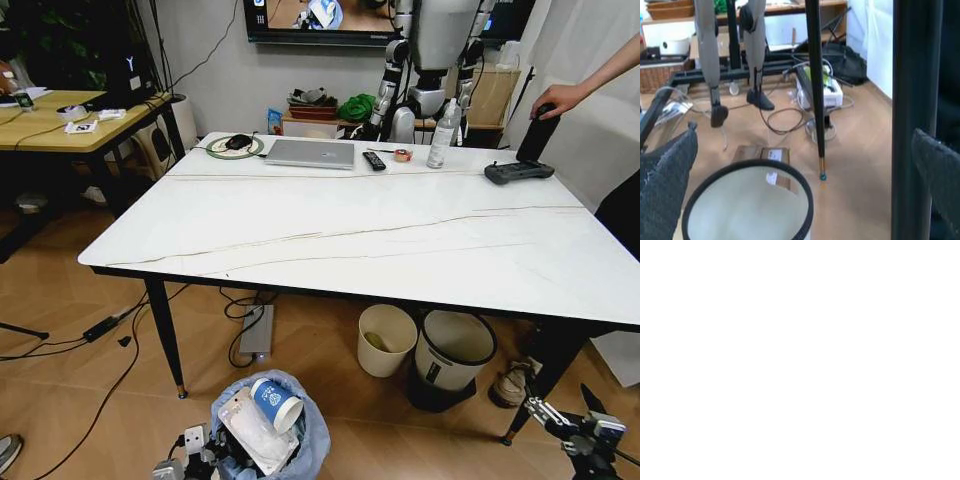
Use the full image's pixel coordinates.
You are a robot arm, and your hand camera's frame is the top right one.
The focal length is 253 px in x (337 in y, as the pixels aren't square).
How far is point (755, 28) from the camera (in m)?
1.188
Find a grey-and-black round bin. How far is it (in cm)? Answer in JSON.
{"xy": [749, 233], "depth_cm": 57.9}
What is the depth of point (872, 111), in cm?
165.0
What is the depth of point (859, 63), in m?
2.081
